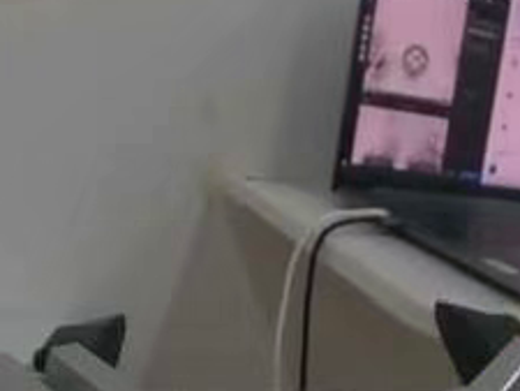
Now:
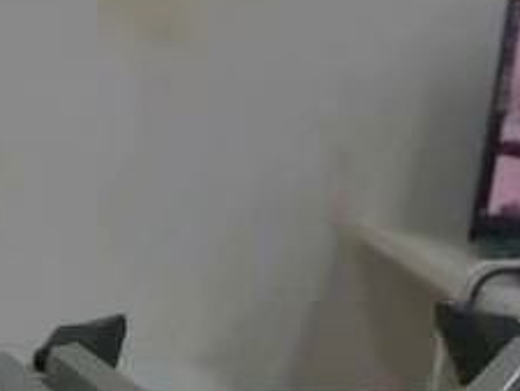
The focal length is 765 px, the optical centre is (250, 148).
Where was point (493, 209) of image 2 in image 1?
[356, 158]
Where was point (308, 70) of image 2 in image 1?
[168, 22]
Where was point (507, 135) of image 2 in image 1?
[369, 85]
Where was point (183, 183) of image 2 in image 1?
[40, 141]
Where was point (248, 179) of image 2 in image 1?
[109, 135]
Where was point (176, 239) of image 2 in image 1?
[35, 198]
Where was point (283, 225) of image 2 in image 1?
[148, 181]
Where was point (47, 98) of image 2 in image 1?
out of view
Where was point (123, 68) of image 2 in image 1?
out of view
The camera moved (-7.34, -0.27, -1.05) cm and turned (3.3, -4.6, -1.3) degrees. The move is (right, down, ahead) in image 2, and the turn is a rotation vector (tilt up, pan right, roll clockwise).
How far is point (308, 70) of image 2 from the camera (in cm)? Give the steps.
In image 1: (168, 22)
Lens distortion: small
With the camera's turn undone = (168, 22) rotated by (-3.3, 4.6, 1.3) degrees = (232, 66)
Parallax in x = 232 - 308 = -76 px
Pixels from centre = 232 - 250 = -18 px
Depth = (focal length * move right - pixels from centre * move ahead) / parallax = (765 * (-7.34) - (-18) * (-1.05)) / (-76) = (-5615.1 - 18.9) / (-76) = -5634 / (-76) = 74.1 cm
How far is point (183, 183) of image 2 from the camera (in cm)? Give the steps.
In image 1: (40, 141)
Lens distortion: small
With the camera's turn undone = (40, 141) rotated by (-3.3, 4.6, 1.3) degrees = (104, 181)
Parallax in x = 104 - 183 = -79 px
Pixels from centre = 104 - 250 = -146 px
Depth = (focal length * move right - pixels from centre * move ahead) / parallax = (765 * (-7.34) - (-146) * (-1.05)) / (-79) = (-5615.1 - 153.3) / (-79) = -5768.4 / (-79) = 73.0 cm
